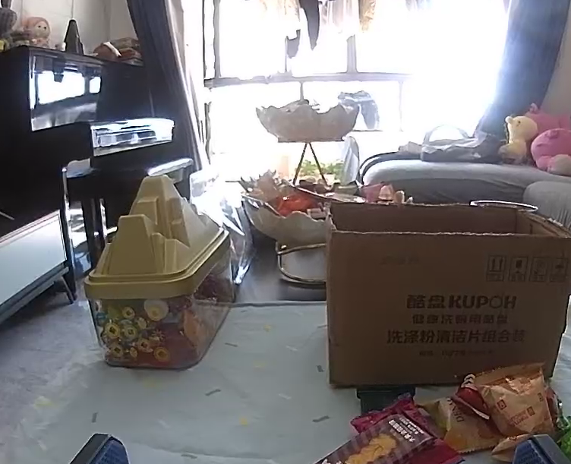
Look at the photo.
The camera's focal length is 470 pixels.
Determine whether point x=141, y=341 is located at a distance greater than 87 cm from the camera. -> Nope.
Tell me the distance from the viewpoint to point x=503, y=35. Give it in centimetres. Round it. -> 265 cm.
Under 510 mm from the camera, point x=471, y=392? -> Yep.
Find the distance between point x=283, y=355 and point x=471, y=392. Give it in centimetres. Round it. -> 22 cm.
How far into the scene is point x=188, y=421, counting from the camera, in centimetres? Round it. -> 38 cm.
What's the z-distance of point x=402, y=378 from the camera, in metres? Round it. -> 0.41 m.
